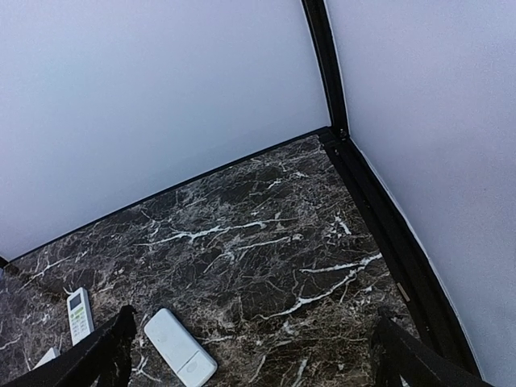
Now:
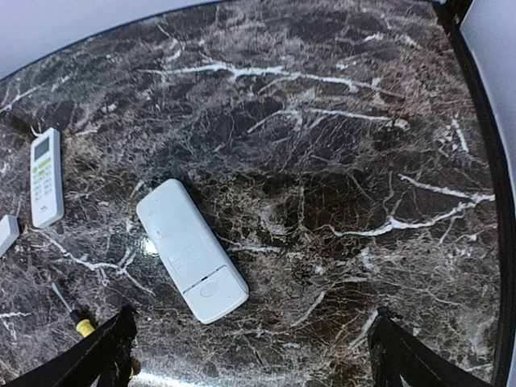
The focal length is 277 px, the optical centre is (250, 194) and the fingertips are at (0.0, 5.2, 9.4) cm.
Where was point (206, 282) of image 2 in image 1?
[189, 363]
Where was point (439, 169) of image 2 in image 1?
[329, 255]
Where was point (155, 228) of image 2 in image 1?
[156, 338]
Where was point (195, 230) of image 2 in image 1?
[179, 334]
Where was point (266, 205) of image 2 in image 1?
[220, 313]
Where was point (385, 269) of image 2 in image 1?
[303, 331]
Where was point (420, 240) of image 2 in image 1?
[324, 305]
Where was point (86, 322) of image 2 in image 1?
out of view
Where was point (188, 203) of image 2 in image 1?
[173, 319]
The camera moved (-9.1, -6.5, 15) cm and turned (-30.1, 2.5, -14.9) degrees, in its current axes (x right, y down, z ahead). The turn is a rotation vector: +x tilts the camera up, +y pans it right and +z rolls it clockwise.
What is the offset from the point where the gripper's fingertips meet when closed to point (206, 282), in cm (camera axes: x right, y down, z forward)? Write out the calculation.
Match in image 1: (189, 363)
Lens distortion: too large to triangulate
Depth ≈ 22.8 cm
Right of the camera ≈ -3.8 cm
Down from the camera ≈ 7.6 cm
From the fingertips = (right, down, depth) - fingertips = (-3.8, 7.6, 22.8) - (0.0, 5.2, 9.4) = (-3.8, 2.4, 13.4) cm
Is that point where the fingertips would close? no
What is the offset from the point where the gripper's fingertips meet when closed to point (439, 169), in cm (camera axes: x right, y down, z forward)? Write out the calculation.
Match in image 1: (329, 255)
Lens distortion: too large to triangulate
Depth ≈ 22.9 cm
Right of the camera ≈ 18.8 cm
Down from the camera ≈ -2.4 cm
From the fingertips = (right, down, depth) - fingertips = (18.8, -2.4, 22.9) - (0.0, 5.2, 9.4) = (18.8, -7.6, 13.5) cm
Is that point where the fingertips would close? no
